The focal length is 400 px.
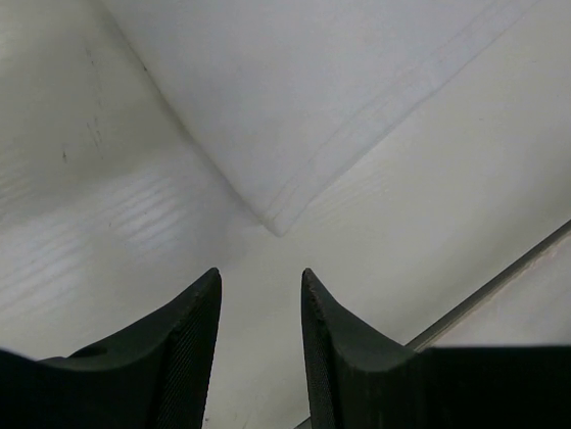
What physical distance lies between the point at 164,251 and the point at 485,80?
0.238 metres

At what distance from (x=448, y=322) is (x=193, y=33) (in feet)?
1.092

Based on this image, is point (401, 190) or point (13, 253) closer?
point (13, 253)

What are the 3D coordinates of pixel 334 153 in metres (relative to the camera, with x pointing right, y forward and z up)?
(0.028, 0.235, 0.035)

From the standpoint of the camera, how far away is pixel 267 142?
0.691 ft

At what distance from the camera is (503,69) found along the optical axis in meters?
0.282

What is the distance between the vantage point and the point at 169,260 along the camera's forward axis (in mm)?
208

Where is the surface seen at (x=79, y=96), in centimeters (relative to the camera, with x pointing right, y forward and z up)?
(-8.3, 16.0, 4.8)

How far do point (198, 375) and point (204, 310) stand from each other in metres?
0.017

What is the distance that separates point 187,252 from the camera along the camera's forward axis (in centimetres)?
21.1

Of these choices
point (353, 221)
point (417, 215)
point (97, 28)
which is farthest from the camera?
point (417, 215)

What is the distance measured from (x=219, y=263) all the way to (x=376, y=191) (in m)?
0.113

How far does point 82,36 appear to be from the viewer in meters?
0.154

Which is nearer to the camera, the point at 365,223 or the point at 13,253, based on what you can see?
the point at 13,253

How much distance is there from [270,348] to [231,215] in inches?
4.26

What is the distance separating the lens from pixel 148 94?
0.569ft

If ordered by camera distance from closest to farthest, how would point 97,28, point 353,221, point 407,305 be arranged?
1. point 97,28
2. point 353,221
3. point 407,305

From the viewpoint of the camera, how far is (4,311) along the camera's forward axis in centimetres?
17.5

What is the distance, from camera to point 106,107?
0.167 m

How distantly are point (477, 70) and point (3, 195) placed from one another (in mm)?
280

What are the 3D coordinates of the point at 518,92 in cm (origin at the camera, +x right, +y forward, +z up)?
(17.1, 30.0, 9.0)

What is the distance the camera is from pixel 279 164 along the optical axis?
0.719 feet
